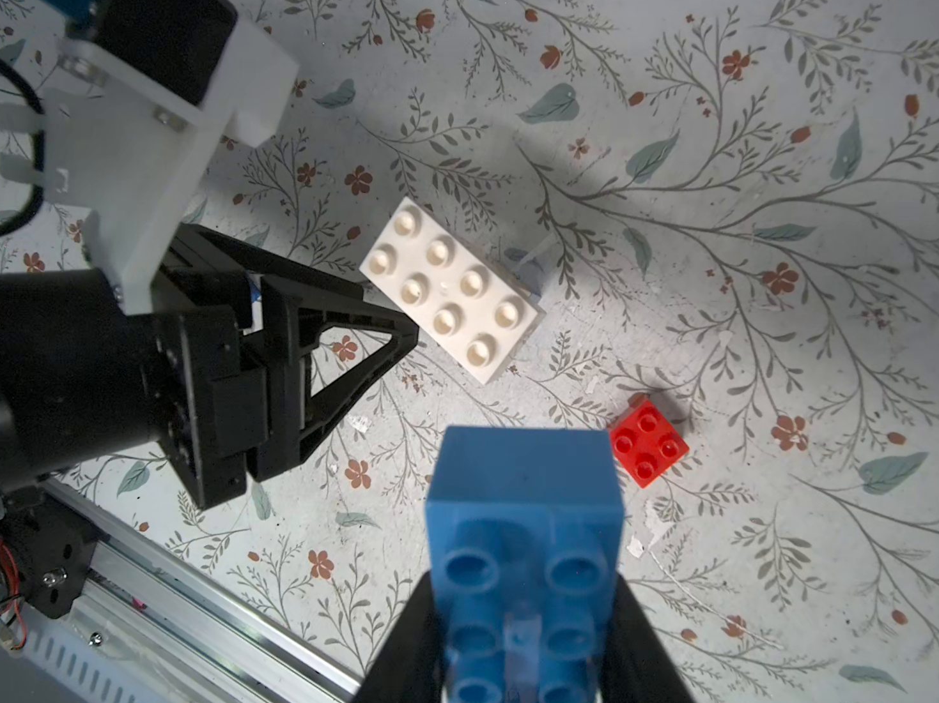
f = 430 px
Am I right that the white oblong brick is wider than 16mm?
Yes

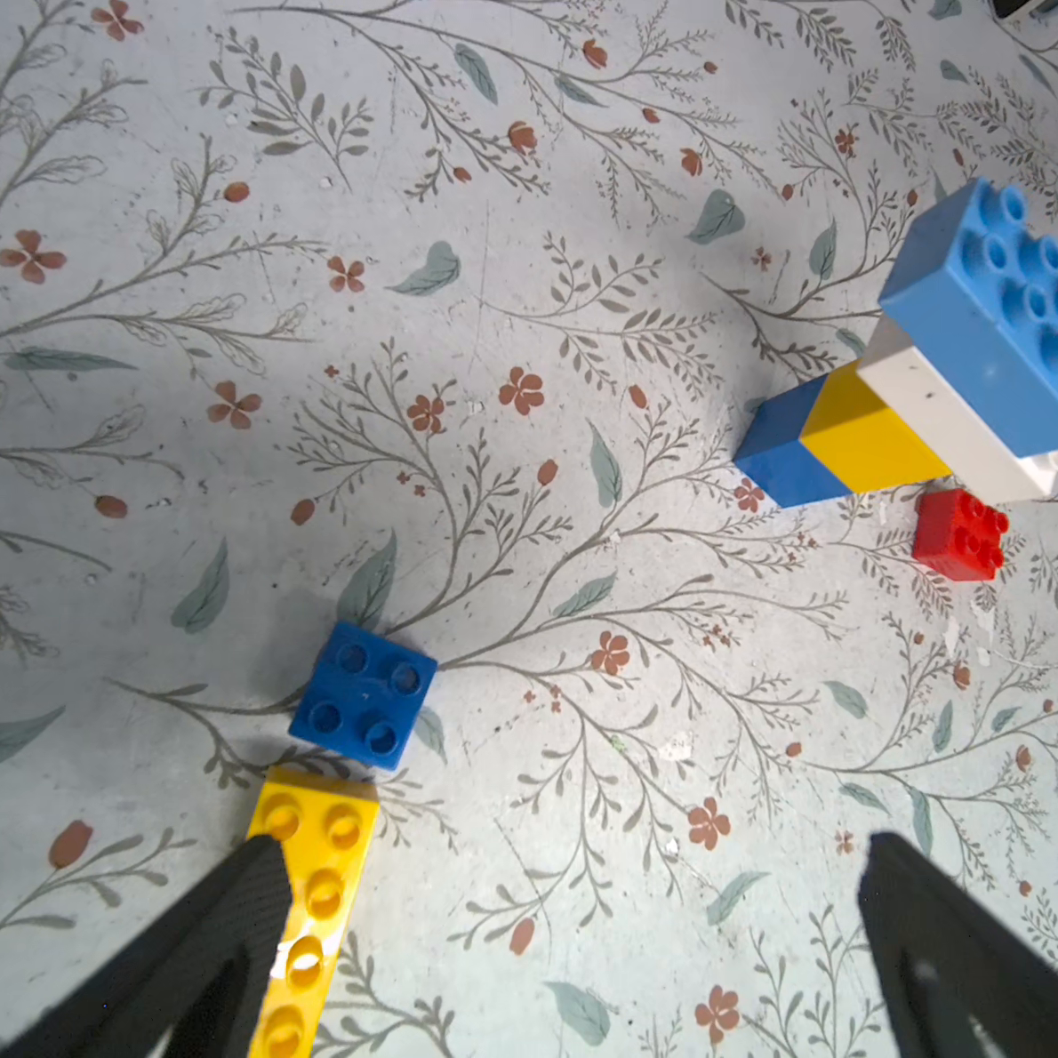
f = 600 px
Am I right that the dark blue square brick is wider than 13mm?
Yes

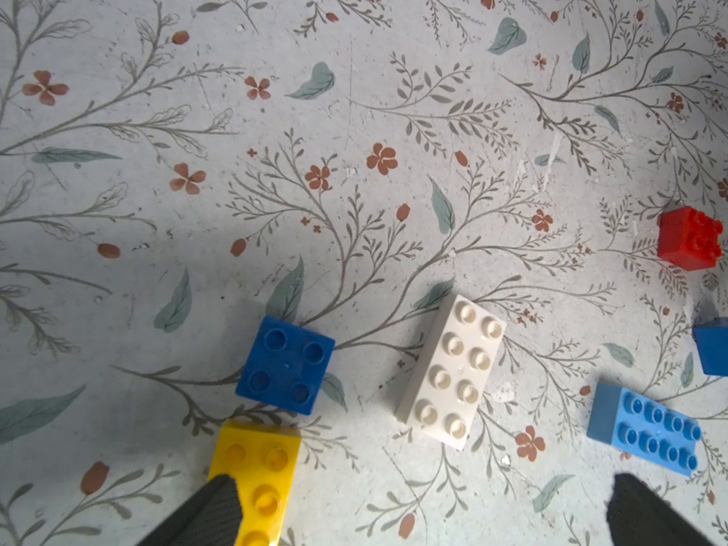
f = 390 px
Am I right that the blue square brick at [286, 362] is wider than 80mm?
No

